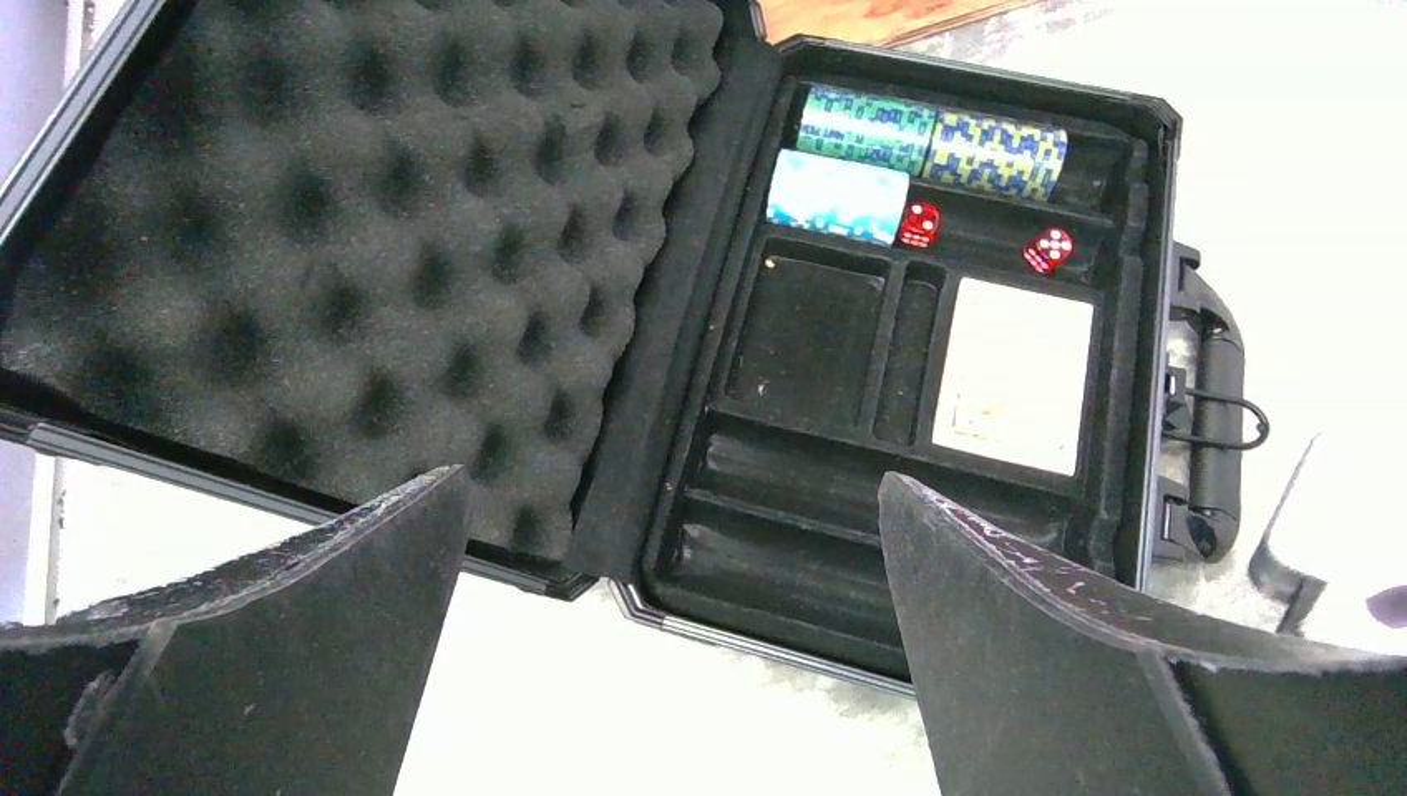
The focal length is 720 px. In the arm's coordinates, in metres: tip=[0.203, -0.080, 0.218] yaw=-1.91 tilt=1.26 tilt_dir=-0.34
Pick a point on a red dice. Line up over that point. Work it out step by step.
Red dice: pixel (1047, 249)
Spot straight below the gripper: (696, 588)
Gap right in the image ≈ 0.181 m
Gap up in the image ≈ 0.171 m
Image right, in the arm's axes = (cos(yaw), sin(yaw)) = (cos(-1.91), sin(-1.91)) = (-0.333, -0.943)
Image up, in the arm's axes = (-sin(yaw), cos(yaw)) = (0.943, -0.333)
Move = gap right * image right + gap up * image up = 0.181 * (-0.333, -0.943) + 0.171 * (0.943, -0.333) = (0.101, -0.228) m
Target = tip + move = (0.203, -0.080) + (0.101, -0.228) = (0.304, -0.308) m
Length of the move = sqrt(0.101^2 + (-0.228)^2) = 0.249 m
Lined up to begin with (within 0.02 m)? 0.249 >= 0.02, so no
